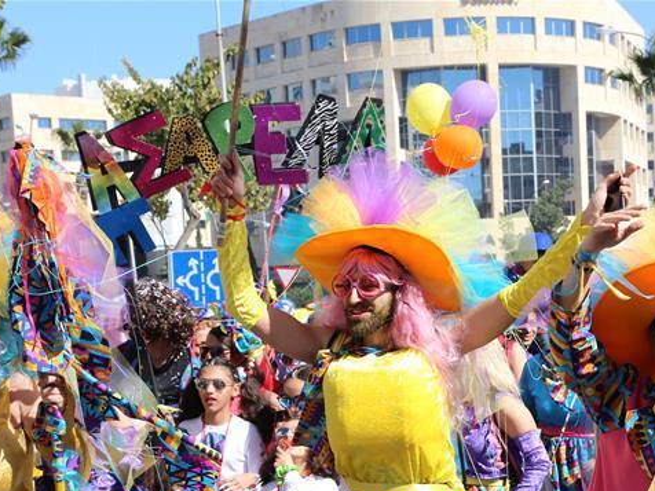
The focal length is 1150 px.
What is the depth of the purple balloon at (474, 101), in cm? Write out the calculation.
Opposite edges: (476, 79), (476, 129)
Actual size ~ 28.5 cm
Apparent size = 129 - 79 = 50 px
Depth = focal length * actual size / apparent size = 1150 * 28.5 / 50 = 655.5 cm
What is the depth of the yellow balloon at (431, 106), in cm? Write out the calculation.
Opposite edges: (428, 82), (428, 136)
Actual size ~ 32.7 cm
Apparent size = 136 - 82 = 54 px
Depth = focal length * actual size / apparent size = 1150 * 32.7 / 54 = 696.4 cm
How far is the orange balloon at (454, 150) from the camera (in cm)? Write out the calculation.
Opposite edges: (432, 146), (483, 146)
Actual size ~ 25.5 cm
Apparent size = 483 - 432 = 51 px
Depth = focal length * actual size / apparent size = 1150 * 25.5 / 51 = 575.0 cm
